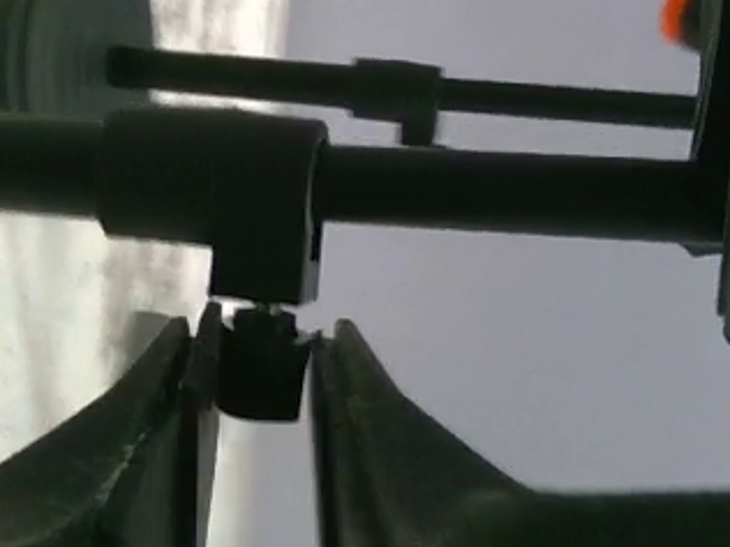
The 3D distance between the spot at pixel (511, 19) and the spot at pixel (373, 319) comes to 9in.
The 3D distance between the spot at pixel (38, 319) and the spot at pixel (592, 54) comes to 17in.
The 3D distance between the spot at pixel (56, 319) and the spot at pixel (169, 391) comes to 11in.
